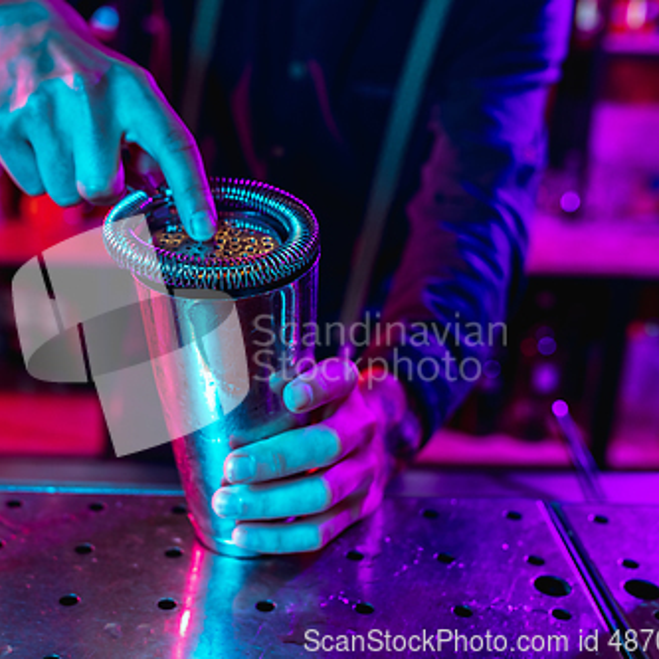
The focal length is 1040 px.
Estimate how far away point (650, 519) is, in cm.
59.1
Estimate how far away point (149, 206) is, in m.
0.514
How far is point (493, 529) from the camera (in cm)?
58.5
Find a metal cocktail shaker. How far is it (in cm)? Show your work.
Location: (222, 323)
Edges: (222, 181), (222, 553)
Apparent size = 553 − 181 = 372 px
True size ≈ 17.4 cm
Depth = focal length × true size / apparent size = 1040 × 17.4 / 372 = 48.6 cm
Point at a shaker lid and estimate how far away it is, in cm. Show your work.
Location: (236, 244)
Edges: (105, 240), (317, 238)
Apparent size = √((317 − 105)² + (240 − 238)²) = 212 px
True size ≈ 9.8 cm
Depth = focal length × true size / apparent size = 1040 × 9.8 / 212 = 48.1 cm
